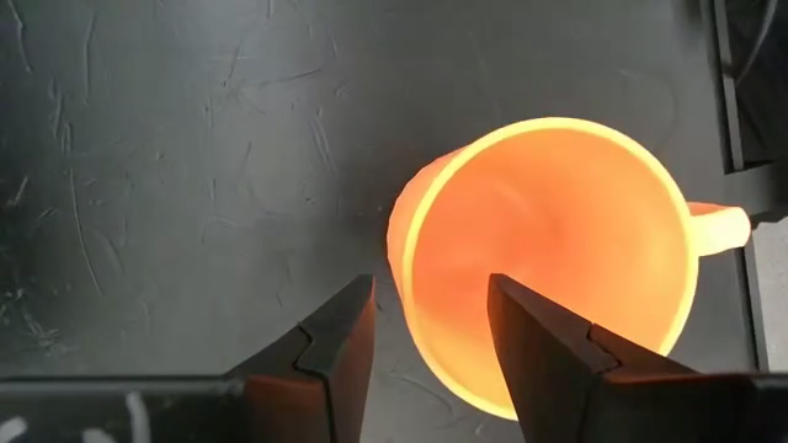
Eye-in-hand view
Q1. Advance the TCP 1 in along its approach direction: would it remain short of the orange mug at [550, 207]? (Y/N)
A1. Y

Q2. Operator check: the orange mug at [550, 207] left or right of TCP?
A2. right

